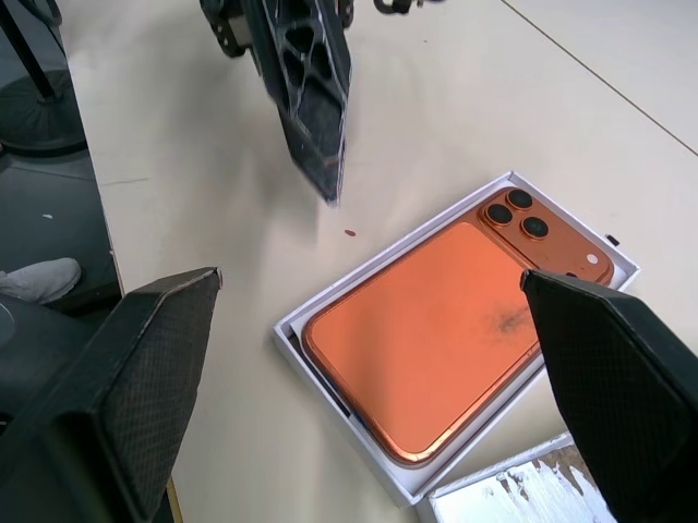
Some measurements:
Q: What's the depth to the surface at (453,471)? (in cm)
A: Its depth is about 18.1 centimetres.
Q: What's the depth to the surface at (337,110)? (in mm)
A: Somewhere near 143 millimetres.
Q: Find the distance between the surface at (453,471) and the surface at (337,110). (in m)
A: 0.152 metres or so.
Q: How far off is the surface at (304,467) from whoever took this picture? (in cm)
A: That's 18.4 centimetres.
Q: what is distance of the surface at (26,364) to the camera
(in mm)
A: It's about 345 millimetres away.
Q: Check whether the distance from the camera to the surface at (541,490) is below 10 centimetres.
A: No
